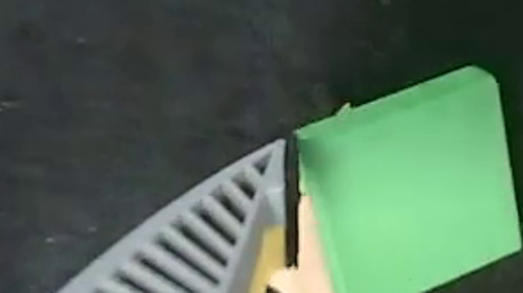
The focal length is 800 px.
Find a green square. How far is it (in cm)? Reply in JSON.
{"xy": [410, 191], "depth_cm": 13.0}
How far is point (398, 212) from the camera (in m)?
0.130
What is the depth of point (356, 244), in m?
0.129
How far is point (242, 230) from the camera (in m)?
0.103
